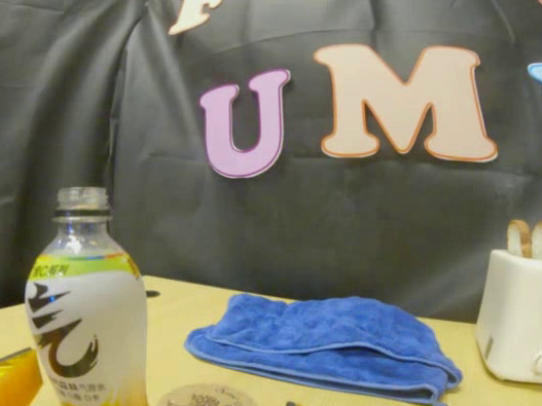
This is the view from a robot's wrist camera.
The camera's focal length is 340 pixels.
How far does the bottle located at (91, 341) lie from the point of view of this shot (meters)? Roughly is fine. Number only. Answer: 0.12
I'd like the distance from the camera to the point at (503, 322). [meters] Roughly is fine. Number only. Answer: 0.30
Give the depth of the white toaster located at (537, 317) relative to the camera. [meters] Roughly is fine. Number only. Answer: 0.26
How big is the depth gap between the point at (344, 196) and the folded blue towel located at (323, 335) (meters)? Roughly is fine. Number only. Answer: 0.35
